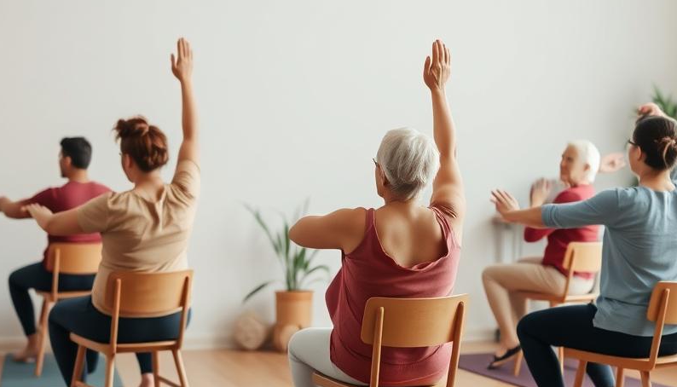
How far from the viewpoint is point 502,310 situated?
5955 millimetres

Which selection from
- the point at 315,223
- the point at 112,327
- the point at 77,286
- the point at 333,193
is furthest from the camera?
the point at 333,193

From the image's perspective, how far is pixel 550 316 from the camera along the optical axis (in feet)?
12.5

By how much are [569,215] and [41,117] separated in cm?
358

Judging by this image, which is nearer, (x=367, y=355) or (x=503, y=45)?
(x=367, y=355)

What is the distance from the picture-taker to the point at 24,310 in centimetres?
578

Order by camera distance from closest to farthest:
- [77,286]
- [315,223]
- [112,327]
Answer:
[315,223] → [112,327] → [77,286]

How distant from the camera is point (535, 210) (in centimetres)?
374

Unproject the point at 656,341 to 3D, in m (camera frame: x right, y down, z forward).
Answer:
(1.06, 0.49, 3.52)

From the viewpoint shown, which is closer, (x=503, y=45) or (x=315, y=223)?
(x=315, y=223)

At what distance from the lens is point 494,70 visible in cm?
705

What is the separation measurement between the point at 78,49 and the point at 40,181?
78 centimetres

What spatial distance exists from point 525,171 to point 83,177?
2975mm

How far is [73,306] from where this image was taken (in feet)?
13.6

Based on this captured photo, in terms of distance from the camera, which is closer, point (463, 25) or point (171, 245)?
point (171, 245)

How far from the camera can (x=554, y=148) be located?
717cm

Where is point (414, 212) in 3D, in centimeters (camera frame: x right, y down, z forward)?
(22, 6, 314)

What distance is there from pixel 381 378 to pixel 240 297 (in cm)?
353

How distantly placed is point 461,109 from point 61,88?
2.50m

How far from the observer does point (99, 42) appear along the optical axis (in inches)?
247

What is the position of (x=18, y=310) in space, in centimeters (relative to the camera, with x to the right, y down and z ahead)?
(-170, 62, 578)

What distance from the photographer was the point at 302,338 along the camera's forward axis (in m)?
3.45

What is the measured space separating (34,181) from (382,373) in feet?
11.9
